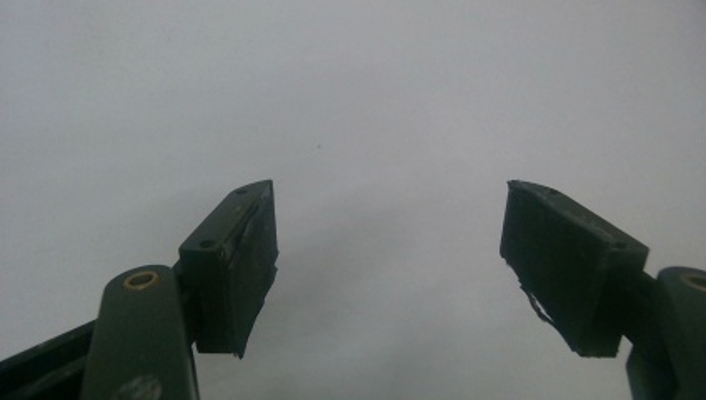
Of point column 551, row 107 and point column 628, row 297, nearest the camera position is point column 628, row 297.
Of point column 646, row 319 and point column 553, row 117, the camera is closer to point column 646, row 319.
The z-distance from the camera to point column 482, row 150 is 16 cm.
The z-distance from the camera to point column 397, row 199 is 15 cm.
